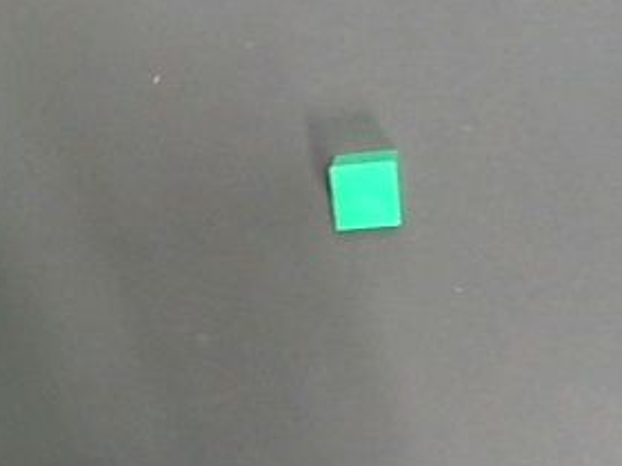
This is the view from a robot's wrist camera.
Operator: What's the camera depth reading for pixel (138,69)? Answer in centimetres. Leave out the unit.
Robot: 50
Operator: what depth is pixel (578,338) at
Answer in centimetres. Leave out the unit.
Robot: 52
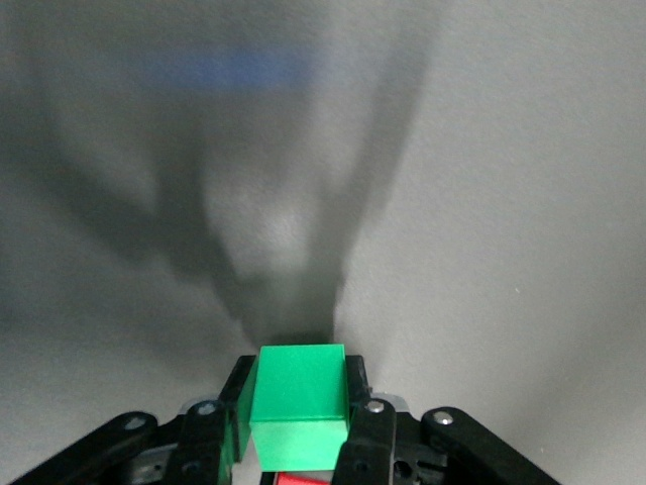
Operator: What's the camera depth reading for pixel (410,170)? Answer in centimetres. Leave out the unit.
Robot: 15
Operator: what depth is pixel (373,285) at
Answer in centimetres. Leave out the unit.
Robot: 18
